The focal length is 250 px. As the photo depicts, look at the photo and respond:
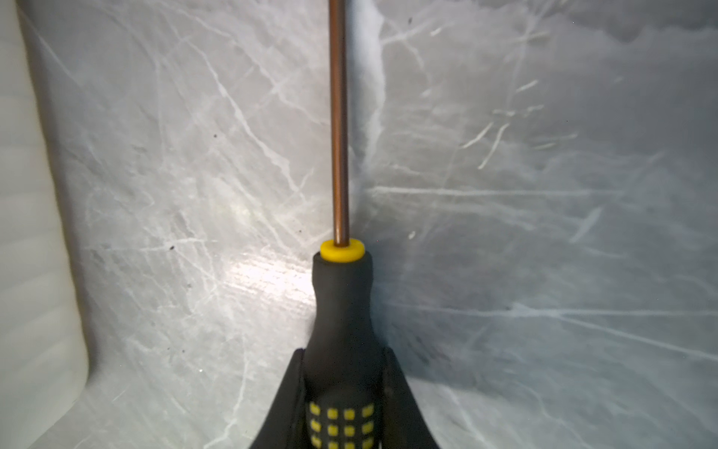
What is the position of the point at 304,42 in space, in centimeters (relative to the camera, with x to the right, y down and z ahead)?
(-1.4, -4.9, 7.5)

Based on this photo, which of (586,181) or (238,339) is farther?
(238,339)

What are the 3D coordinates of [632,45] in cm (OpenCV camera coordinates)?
(6.9, -4.0, 6.2)

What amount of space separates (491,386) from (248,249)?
0.332 ft

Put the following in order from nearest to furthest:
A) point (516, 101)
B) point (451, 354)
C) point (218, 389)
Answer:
1. point (516, 101)
2. point (451, 354)
3. point (218, 389)

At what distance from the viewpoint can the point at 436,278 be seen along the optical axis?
3.35 inches

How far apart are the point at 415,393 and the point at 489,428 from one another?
0.030 metres

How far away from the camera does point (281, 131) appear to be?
0.083 m

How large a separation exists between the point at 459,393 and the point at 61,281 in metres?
0.168

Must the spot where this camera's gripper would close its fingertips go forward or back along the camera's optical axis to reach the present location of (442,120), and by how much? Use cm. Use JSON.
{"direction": "back", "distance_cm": 2.1}

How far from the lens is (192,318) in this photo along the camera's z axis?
11.0 cm

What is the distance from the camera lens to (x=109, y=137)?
9.5 centimetres

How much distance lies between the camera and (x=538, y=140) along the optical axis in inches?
2.76

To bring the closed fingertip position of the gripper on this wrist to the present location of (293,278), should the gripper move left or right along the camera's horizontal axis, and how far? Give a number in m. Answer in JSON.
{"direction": "left", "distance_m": 0.022}

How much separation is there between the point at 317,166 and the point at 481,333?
7.7cm

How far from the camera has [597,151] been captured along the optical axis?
68mm

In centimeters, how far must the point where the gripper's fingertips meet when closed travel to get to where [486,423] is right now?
5.6

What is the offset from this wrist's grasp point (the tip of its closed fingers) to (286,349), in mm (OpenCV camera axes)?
(-26, 0, 10)

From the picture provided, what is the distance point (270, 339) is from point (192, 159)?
2.83 inches

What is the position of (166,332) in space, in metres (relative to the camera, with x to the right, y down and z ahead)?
(-0.085, 0.049, 0.115)

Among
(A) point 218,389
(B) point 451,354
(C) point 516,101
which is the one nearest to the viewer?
(C) point 516,101

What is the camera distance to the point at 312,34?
74 millimetres

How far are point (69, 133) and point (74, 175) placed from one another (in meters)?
0.016

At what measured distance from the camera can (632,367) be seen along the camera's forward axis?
8.0 centimetres

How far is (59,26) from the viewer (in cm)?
8.7

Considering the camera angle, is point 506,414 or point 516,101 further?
point 506,414

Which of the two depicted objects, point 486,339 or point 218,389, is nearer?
point 486,339
